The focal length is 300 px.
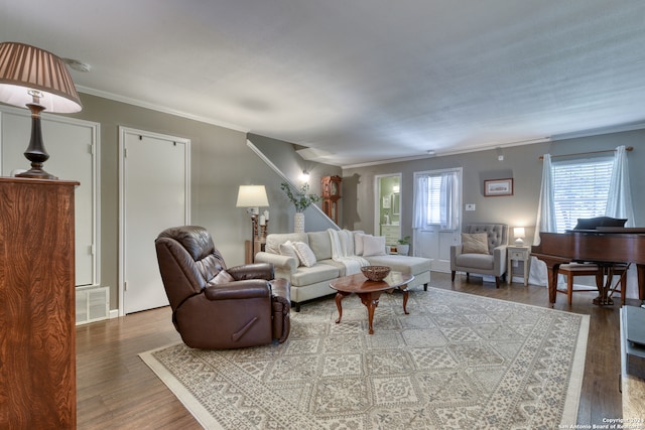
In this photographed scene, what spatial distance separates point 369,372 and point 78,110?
7.72 feet

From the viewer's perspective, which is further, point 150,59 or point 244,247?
point 244,247

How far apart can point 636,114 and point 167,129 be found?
584cm

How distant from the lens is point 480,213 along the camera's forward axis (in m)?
5.63

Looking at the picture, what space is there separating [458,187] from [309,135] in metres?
3.12

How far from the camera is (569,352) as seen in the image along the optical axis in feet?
7.96

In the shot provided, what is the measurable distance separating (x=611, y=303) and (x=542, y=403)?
3019mm

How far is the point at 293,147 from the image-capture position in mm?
5863

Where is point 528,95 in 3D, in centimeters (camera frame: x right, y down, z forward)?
(216, -125, 314)

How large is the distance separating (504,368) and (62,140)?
4409 millimetres

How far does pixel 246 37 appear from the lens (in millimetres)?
2139

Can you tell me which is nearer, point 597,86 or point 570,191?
point 597,86

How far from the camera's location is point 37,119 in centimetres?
126

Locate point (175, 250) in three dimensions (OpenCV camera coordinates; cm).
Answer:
(-114, 27, 233)

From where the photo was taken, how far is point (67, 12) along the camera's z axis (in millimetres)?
1901

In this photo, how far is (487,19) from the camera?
1.92m

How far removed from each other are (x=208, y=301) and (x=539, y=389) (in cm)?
238

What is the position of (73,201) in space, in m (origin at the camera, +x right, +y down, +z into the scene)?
(-1.01, -0.05, 1.21)

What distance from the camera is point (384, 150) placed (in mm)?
5922

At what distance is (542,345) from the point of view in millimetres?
2562

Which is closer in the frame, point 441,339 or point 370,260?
point 441,339

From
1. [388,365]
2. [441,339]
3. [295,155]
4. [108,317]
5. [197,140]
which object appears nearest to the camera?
[388,365]

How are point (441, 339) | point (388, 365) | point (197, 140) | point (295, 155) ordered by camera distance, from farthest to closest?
point (295, 155) → point (197, 140) → point (441, 339) → point (388, 365)
